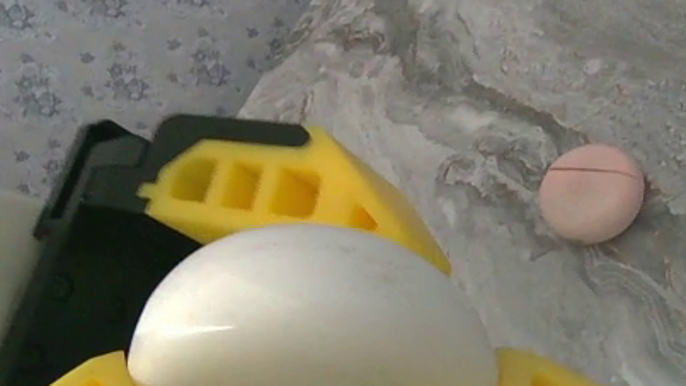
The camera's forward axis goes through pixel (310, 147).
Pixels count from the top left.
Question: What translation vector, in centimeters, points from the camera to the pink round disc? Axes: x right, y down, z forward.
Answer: (13.2, 2.1, 31.0)

